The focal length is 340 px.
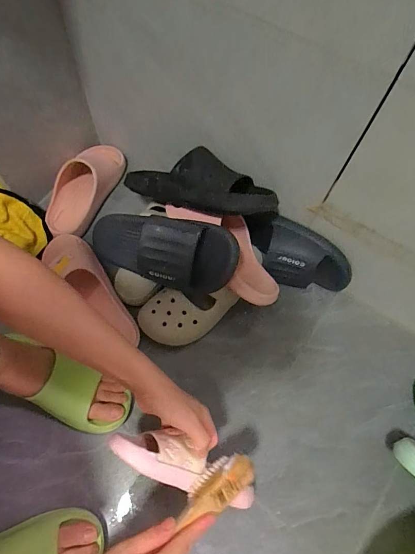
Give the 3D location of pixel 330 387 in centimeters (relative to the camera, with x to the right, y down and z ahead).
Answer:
(20.7, 19.2, 56.4)

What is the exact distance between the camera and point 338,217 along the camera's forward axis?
52.1 centimetres

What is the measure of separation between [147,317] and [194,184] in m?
0.222

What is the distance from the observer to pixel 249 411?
537 millimetres

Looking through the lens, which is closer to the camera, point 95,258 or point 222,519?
point 222,519

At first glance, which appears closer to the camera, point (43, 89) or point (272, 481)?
point (272, 481)

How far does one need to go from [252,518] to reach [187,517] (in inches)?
7.47

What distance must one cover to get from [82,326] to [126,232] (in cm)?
27.3

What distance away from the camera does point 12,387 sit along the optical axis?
0.441 meters

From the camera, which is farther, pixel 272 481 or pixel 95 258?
pixel 95 258

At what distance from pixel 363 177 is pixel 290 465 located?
0.424 meters

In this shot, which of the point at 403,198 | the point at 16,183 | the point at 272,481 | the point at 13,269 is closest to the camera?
the point at 13,269

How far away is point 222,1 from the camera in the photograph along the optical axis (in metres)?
0.437

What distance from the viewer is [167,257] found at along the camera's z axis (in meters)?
0.503

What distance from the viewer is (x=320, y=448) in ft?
1.698

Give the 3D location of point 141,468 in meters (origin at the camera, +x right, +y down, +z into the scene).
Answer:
(-0.076, 0.221, 0.359)

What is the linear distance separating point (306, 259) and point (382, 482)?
0.364m

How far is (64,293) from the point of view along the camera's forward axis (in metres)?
0.332

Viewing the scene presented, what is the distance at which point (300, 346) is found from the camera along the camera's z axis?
0.594 meters

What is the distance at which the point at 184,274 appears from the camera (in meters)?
0.517

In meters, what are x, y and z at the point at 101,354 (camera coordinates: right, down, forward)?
(-0.119, 0.089, 0.360)

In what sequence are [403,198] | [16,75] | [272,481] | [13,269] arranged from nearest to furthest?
[13,269], [403,198], [272,481], [16,75]

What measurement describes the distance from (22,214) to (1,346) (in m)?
0.305
